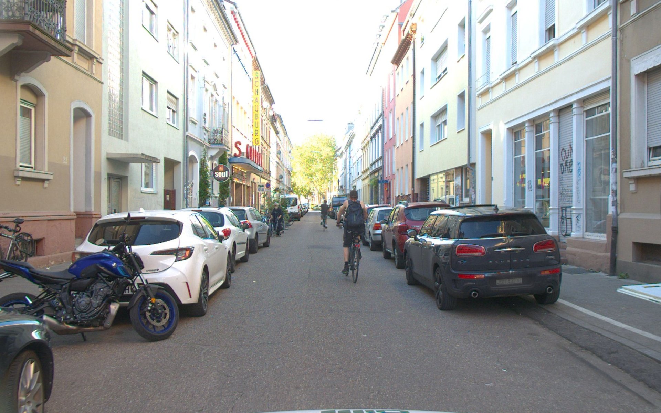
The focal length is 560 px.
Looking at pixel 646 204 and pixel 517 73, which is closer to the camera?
pixel 646 204

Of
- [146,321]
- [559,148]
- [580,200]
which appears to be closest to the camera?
[146,321]

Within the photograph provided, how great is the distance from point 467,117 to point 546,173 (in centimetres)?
606

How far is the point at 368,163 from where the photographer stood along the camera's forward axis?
64.3 meters

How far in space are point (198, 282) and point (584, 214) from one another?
930cm

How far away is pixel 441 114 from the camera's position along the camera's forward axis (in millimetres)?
26520

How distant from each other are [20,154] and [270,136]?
61298 millimetres

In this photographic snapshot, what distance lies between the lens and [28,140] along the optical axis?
1225 centimetres

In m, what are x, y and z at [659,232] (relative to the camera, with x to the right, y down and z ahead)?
(5.53, 0.48, 9.51)

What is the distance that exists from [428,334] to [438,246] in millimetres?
2172

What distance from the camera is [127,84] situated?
58.6 ft

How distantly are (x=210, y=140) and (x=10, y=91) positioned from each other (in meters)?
20.3

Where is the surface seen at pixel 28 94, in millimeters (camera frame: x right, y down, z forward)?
(-6560, -2216, 11839)

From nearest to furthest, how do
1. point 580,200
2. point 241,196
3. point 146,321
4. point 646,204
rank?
point 146,321
point 646,204
point 580,200
point 241,196

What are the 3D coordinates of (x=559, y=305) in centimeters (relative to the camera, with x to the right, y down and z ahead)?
(327, 143, 814)

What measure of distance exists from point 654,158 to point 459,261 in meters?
4.88

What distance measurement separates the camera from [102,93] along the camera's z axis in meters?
15.6

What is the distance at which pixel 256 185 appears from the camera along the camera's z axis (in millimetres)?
56472

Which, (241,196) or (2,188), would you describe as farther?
(241,196)

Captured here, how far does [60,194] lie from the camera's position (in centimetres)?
1301

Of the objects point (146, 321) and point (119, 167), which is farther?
point (119, 167)

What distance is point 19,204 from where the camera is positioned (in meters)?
11.2

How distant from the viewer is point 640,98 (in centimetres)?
1027
